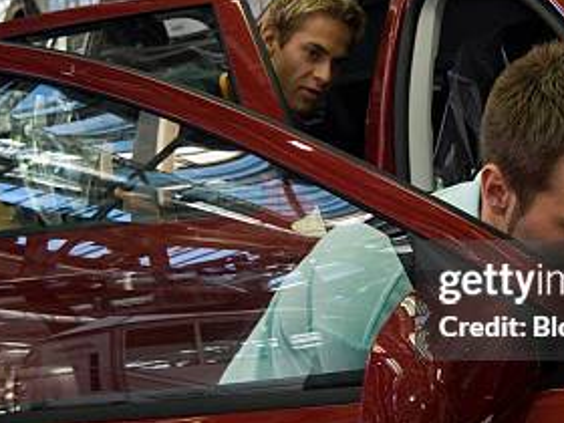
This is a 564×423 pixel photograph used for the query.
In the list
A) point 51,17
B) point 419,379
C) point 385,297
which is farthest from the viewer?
point 51,17

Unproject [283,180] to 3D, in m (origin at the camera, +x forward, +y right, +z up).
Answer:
(1.66, 0.00, 0.04)

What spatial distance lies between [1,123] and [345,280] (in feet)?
1.80

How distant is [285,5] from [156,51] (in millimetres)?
341

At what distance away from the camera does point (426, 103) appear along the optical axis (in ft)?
9.69

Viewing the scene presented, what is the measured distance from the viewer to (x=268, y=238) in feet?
5.60

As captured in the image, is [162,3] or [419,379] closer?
[419,379]

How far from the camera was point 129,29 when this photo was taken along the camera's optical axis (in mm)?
2908

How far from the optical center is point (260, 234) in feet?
5.61

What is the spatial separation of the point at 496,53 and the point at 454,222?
56.7 inches

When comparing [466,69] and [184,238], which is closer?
[184,238]

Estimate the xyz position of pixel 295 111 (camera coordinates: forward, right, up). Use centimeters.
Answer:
(320, 3, 23)

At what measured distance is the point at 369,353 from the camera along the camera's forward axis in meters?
1.47

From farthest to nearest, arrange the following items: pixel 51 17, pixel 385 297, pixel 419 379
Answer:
pixel 51 17 > pixel 385 297 > pixel 419 379

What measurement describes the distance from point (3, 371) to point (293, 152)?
43 centimetres

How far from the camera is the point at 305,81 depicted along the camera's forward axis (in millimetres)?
3145

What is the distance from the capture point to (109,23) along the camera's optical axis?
9.52ft

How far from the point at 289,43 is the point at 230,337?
5.11 ft

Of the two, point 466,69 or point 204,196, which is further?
point 466,69

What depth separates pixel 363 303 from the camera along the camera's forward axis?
5.33ft

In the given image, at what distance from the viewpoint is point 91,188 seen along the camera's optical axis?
184 cm

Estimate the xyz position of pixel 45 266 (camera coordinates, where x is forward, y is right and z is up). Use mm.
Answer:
(1753, -299, -70)

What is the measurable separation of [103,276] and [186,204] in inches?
5.6
